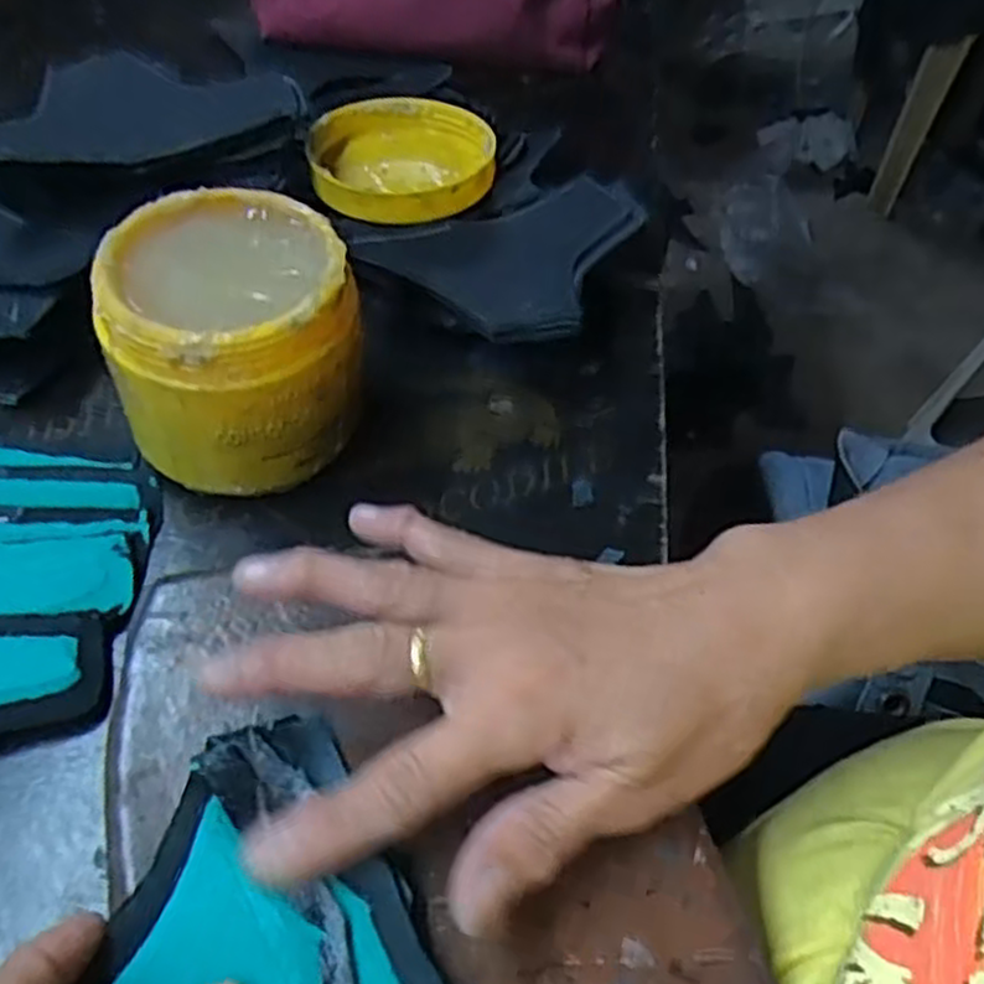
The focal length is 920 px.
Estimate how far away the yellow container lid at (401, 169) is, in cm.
47.2
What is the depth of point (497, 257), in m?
0.423
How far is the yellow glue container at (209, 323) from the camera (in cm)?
35.9
